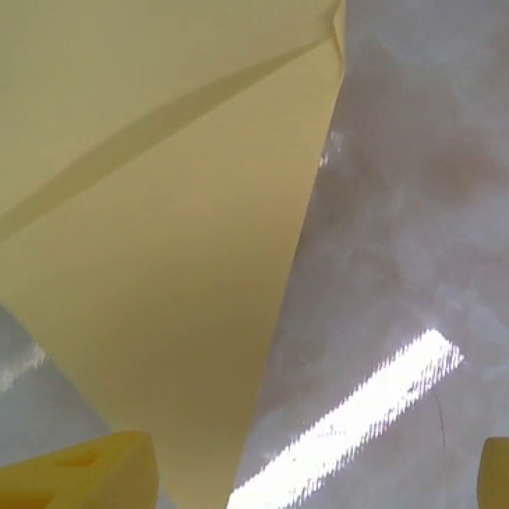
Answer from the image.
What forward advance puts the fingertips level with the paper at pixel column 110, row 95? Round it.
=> 0.07 m.
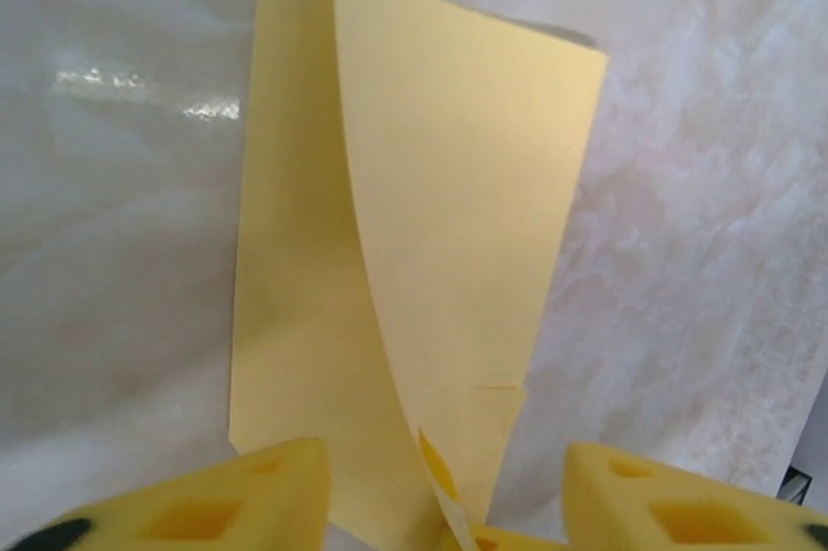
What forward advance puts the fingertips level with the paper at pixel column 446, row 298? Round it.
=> 0.06 m.
